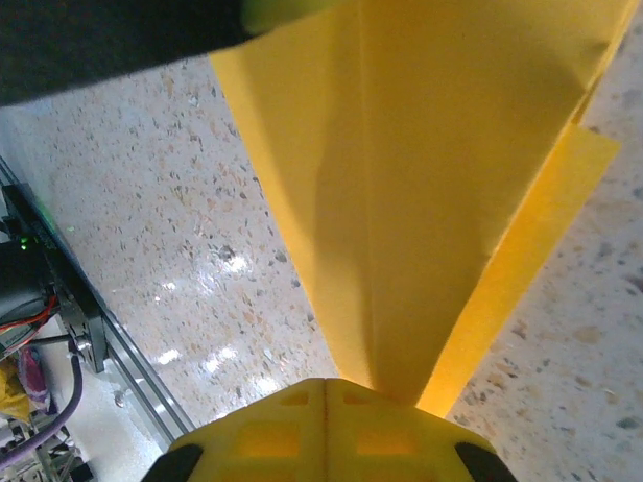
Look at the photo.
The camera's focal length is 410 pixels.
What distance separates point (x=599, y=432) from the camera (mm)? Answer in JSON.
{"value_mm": 63}

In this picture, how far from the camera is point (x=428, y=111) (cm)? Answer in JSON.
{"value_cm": 6.6}

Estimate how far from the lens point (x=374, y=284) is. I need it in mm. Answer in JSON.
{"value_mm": 86}

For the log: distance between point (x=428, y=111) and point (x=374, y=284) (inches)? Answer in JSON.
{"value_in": 1.4}

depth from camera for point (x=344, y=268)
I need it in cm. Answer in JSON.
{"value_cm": 9.1}

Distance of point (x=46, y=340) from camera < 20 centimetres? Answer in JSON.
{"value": false}

